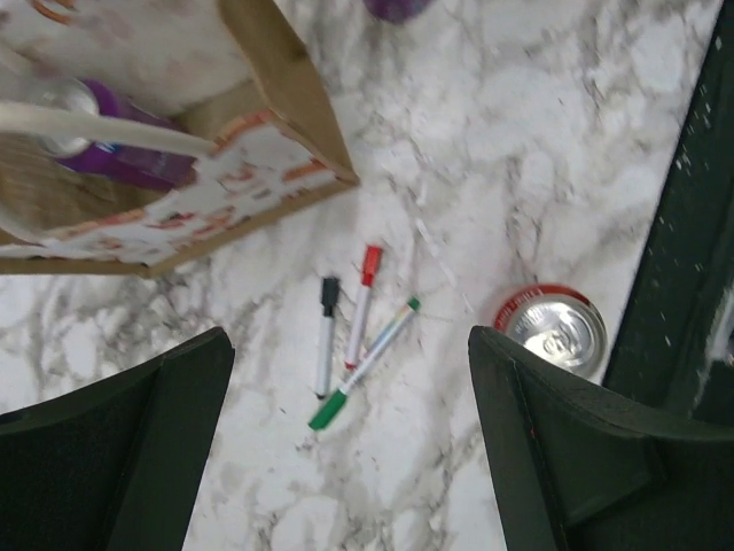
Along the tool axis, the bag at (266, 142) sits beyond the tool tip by 14 centimeters.
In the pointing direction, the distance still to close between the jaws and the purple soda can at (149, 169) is 22 centimeters.
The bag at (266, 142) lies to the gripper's left.
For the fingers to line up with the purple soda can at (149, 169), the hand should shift 17 centimeters left.
